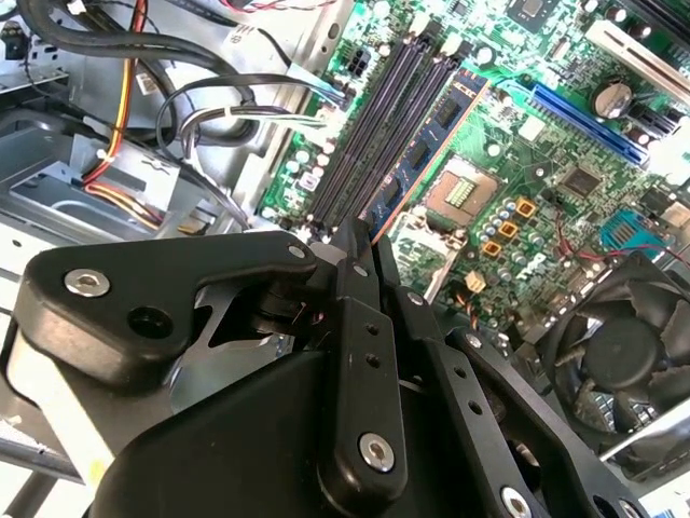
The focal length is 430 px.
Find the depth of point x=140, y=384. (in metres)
Roughly 0.066 m from the viewpoint.
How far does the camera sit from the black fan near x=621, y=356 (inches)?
The camera is 9.4 in from the black fan near x=621, y=356.
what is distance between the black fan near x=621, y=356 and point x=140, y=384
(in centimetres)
I'd say 25.7 cm.
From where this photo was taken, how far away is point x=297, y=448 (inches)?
2.6 in or so.
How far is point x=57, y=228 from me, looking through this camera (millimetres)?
Roughly 213 mm from the viewpoint.
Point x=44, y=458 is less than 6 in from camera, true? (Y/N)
N.
